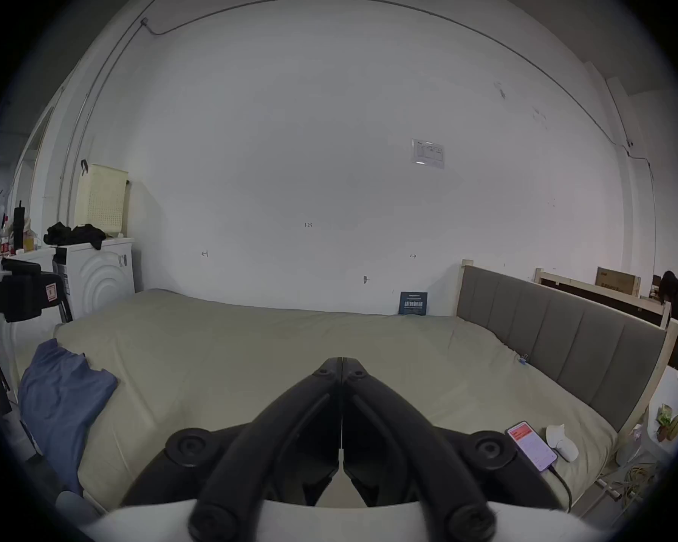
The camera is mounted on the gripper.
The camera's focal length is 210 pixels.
So how far is the surface at column 187, row 160 from the surface at column 420, row 178? No need to be exact. Use a full sentence. In the real scene, the surface at column 187, row 160 and the surface at column 420, row 178 are separated by 59 inches, point to point.
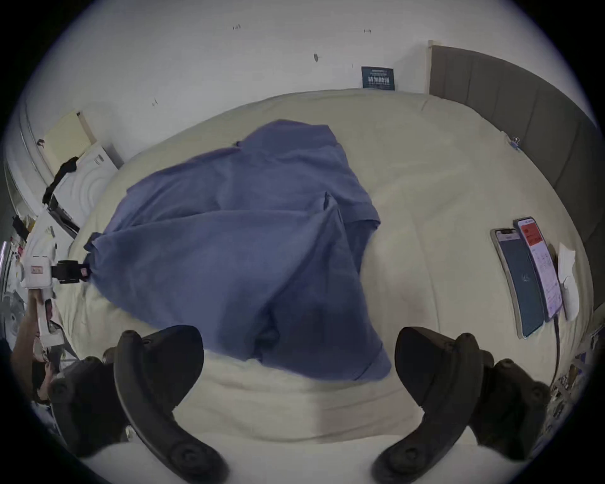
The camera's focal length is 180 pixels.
So how far is the surface at column 408, row 277 from the surface at column 367, row 126? No need to be exact. Use a full sentence. In the real scene, the surface at column 408, row 277 and the surface at column 367, row 126 are separated by 9 inches, point to point.
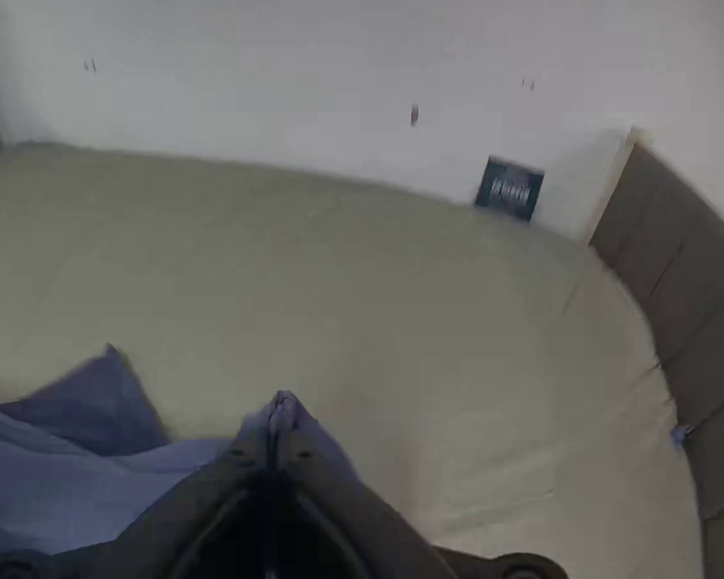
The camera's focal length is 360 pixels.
So how far is the surface at column 21, row 482 from the surface at column 9, row 425? No need to be exact. Use a full sentence. In the real scene, the surface at column 21, row 482 and the surface at column 9, row 425 are separated by 3 inches, point to point.
